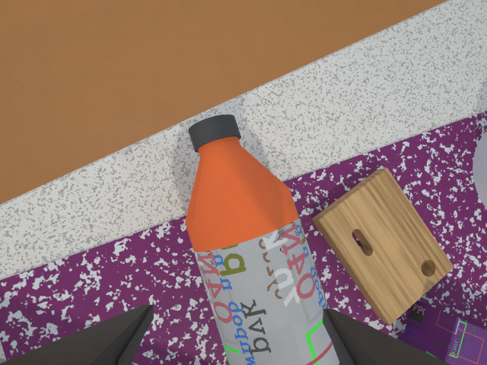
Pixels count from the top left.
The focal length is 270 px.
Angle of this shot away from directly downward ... 10 degrees
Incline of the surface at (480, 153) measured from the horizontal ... 90 degrees
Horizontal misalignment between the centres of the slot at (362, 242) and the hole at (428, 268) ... 5.6 centimetres
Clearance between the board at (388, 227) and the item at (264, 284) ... 2.6 centimetres
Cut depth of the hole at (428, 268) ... 0.9 centimetres
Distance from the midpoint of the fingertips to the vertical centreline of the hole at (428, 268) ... 15.4 centimetres
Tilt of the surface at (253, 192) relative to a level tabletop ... 32 degrees
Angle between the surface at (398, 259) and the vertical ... 90 degrees
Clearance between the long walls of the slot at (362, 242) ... 0.8 centimetres
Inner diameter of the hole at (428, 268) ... 1.2 centimetres
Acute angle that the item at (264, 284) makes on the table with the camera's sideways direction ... 72 degrees
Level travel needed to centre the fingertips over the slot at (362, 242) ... 10.3 centimetres
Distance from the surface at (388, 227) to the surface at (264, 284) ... 12.1 centimetres
